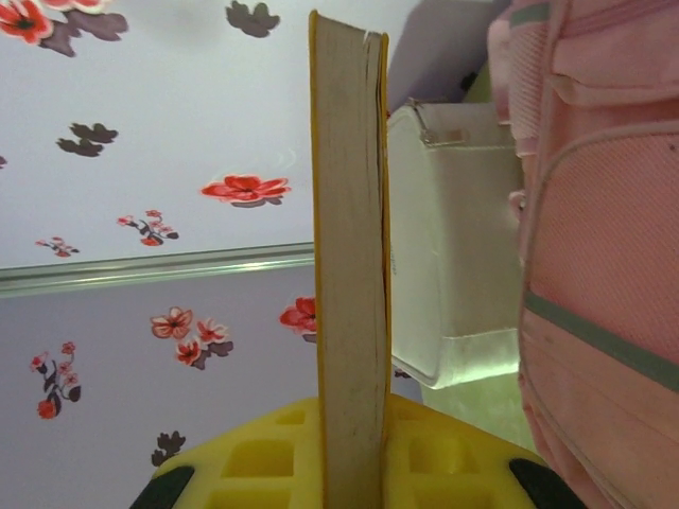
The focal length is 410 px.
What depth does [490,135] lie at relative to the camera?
0.343 m

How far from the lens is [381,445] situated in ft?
0.225

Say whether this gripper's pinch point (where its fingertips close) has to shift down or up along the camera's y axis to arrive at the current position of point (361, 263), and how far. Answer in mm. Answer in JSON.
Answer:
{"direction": "up", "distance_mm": 35}

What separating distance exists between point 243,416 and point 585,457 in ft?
1.902

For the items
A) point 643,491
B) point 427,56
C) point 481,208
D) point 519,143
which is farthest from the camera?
point 427,56

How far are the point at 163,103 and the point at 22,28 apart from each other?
0.116m

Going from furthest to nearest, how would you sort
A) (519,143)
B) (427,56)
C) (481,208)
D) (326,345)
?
(427,56)
(481,208)
(519,143)
(326,345)

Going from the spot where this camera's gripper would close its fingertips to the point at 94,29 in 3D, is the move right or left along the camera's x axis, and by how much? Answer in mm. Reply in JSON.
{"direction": "left", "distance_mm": 197}

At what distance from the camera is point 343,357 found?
68 millimetres

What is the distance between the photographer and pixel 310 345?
0.729m

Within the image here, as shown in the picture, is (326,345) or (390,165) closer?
(326,345)

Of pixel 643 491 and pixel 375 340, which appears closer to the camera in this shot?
pixel 375 340

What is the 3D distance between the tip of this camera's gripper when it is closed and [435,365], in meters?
0.275

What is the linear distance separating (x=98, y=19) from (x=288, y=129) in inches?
7.98

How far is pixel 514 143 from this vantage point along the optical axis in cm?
34.6

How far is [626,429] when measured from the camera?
168mm

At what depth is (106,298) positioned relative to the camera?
0.700 m

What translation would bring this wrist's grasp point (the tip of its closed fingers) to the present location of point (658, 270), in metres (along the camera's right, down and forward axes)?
(0.120, -0.030, 0.064)

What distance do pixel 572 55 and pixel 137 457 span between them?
0.726m

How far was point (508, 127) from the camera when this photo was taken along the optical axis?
34.7 cm

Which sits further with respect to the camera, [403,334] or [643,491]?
[403,334]

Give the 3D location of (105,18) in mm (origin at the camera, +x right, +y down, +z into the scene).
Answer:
(-183, -183, 316)

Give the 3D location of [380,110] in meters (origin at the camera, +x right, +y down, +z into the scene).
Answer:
(0.007, -0.025, 0.072)

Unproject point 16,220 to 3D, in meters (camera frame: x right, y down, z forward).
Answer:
(-0.435, -0.047, 0.545)

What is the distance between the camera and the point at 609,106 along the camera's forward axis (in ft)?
0.604

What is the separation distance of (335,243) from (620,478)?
0.182m
